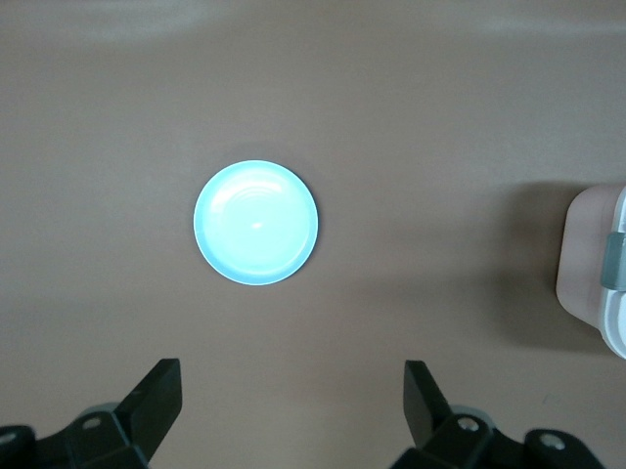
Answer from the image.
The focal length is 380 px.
In this image, the light blue plate @ (255, 215) sits on the gripper's left.
To line up on the light blue plate @ (255, 215), the camera view shows the gripper should go up.
The remaining forward travel before the fingers are even with the light blue plate @ (255, 215) is 42cm.
